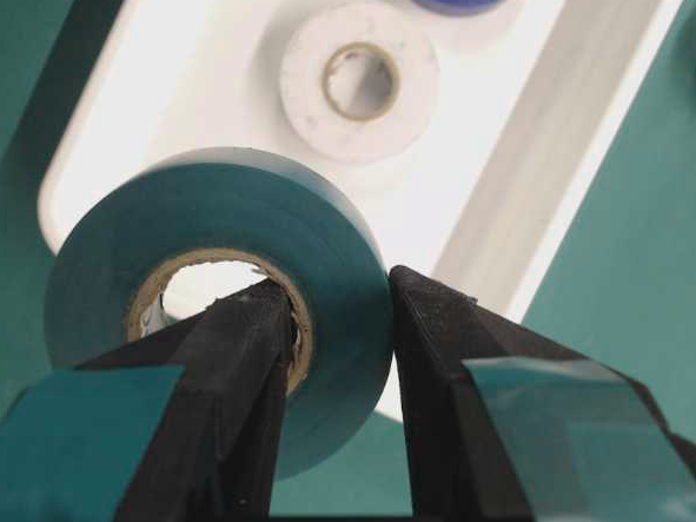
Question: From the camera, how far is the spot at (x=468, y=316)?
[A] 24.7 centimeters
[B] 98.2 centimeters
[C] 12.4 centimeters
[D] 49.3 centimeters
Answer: C

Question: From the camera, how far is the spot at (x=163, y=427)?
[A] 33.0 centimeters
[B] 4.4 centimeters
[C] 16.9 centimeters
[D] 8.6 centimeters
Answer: D

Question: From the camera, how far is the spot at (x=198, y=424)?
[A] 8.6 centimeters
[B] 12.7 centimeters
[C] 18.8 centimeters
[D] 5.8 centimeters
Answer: A

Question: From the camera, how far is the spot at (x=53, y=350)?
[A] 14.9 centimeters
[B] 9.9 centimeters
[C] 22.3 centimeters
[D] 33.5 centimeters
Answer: A

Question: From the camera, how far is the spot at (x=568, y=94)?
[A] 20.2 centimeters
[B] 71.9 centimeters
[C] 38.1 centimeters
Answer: C

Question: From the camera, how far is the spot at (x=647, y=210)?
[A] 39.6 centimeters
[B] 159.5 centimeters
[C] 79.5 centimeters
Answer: A

